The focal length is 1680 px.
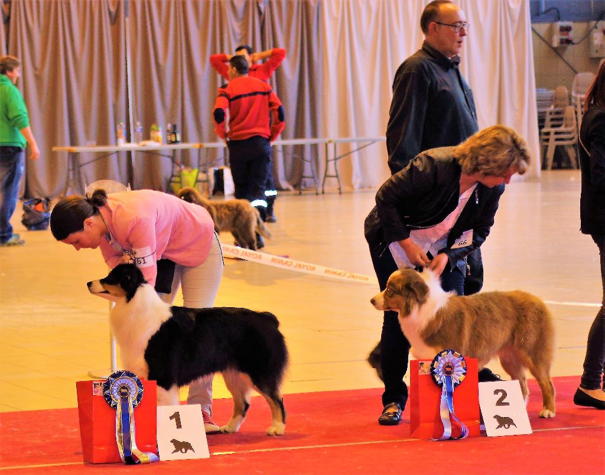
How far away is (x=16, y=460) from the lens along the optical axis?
620 centimetres

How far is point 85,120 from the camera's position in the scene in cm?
2909

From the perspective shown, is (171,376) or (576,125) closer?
(171,376)

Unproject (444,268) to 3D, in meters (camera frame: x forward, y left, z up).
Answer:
(6.97, -0.59, -0.13)

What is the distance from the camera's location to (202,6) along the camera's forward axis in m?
29.4

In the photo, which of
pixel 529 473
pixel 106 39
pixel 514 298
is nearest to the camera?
pixel 529 473

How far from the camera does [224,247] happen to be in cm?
966

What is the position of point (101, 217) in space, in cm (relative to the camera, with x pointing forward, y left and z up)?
(642, 77, 8)

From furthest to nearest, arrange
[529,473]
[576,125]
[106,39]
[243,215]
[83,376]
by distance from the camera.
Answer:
1. [576,125]
2. [106,39]
3. [243,215]
4. [83,376]
5. [529,473]

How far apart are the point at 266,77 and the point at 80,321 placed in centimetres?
973

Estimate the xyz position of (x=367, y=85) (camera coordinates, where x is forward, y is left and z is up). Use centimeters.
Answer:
(3088, -120, 279)

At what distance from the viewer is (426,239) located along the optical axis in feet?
22.9

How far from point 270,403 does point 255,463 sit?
0.70 m

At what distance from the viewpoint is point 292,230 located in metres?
19.9

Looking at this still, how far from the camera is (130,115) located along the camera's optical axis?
29.3 metres

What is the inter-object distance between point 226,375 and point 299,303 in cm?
556

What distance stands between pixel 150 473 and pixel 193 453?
36 cm

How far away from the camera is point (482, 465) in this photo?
5.86 meters

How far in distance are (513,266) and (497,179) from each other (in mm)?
8184

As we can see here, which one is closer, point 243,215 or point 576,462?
point 576,462

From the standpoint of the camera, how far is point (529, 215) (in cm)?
2140

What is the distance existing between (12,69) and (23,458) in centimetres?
1175
